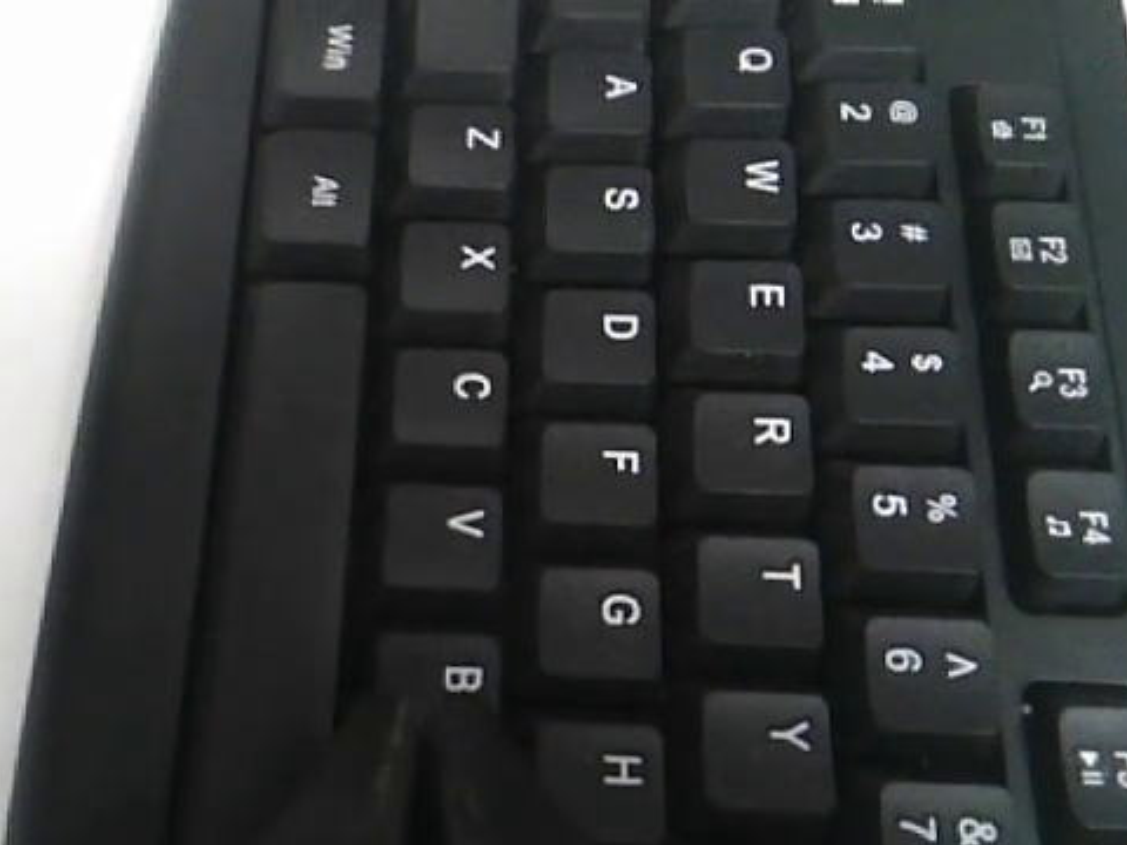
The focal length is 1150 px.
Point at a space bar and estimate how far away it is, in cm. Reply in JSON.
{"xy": [275, 564], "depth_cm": 14.2}
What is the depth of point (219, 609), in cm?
14.2
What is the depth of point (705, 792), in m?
0.131
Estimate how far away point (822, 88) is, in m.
0.162
